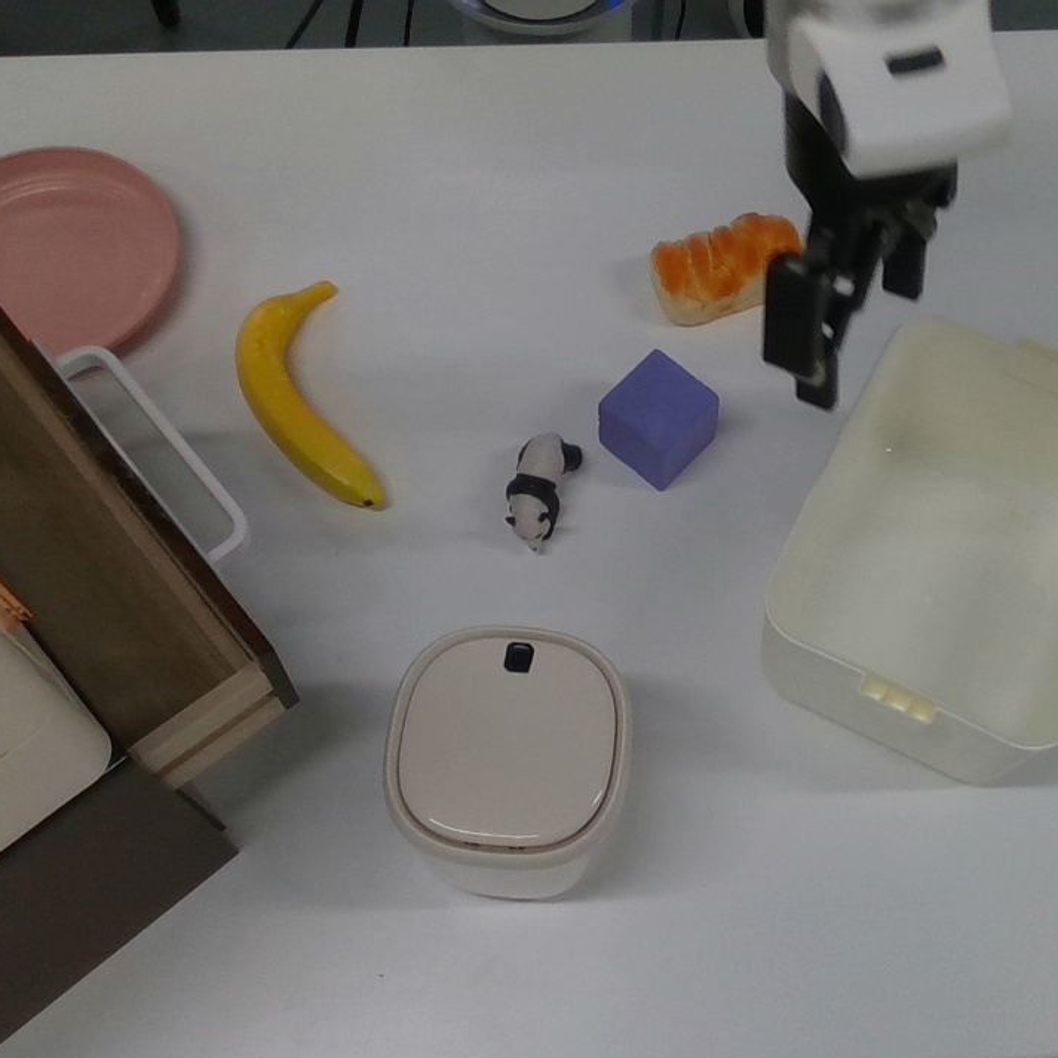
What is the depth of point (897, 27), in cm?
50.5
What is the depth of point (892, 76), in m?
0.500
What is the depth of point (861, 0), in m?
0.503
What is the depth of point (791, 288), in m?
0.591
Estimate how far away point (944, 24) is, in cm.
50.6
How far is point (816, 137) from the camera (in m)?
0.563
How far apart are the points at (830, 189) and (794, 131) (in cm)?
2.9
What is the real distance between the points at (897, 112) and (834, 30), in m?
0.045
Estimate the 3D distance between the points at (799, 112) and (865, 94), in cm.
6.8
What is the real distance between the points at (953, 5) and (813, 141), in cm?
8.3
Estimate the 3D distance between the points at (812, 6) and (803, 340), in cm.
15.1
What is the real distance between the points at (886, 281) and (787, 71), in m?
0.195
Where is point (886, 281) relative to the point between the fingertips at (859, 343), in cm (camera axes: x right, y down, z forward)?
1.8, -3.6, 1.9
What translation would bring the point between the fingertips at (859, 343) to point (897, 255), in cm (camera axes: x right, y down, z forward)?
2.0, -4.6, 0.2
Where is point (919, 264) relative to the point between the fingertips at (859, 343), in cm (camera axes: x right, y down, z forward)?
3.1, -4.1, -0.3
